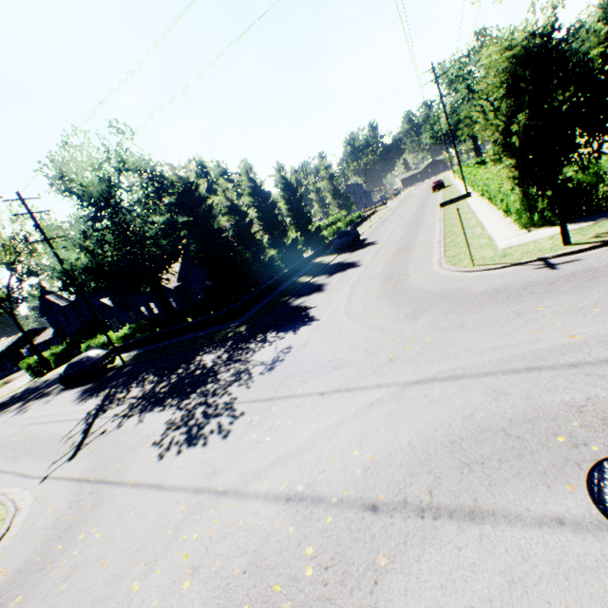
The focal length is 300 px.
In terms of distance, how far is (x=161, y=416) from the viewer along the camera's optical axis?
991 centimetres

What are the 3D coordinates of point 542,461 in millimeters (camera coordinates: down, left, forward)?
(1941, -2950, 3754)

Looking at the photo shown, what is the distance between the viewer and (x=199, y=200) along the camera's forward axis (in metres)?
20.4

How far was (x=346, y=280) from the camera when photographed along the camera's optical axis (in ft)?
56.1

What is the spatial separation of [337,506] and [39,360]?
4435cm

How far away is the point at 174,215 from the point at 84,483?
22.9 metres

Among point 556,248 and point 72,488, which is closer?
point 72,488

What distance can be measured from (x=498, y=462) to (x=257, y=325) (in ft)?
42.3

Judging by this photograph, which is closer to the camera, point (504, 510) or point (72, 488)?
point (504, 510)

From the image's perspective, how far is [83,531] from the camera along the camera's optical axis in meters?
6.11

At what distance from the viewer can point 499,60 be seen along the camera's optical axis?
8.02 metres

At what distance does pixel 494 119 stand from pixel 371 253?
1339 cm

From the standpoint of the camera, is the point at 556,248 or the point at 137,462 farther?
the point at 556,248

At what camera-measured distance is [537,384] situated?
489cm

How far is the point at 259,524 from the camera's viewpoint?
4.57 meters

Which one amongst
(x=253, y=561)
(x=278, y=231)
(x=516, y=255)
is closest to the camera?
(x=253, y=561)

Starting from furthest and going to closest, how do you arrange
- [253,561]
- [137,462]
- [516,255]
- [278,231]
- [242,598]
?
[278,231]
[516,255]
[137,462]
[253,561]
[242,598]

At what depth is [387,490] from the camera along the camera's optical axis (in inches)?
167

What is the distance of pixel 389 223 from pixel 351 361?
29.8 metres

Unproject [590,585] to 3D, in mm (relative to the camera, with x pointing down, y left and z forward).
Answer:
(2441, -2482, 2635)

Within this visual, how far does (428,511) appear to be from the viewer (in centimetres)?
375

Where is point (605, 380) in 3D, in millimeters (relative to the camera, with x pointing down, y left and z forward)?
(1121, -4422, 4457)

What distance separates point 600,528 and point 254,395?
7.12 m
